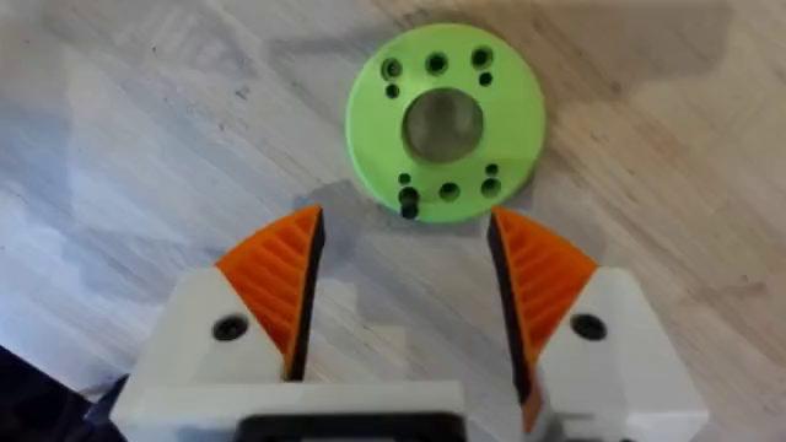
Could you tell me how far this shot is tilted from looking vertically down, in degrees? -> 22°
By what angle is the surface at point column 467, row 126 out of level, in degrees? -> 2°
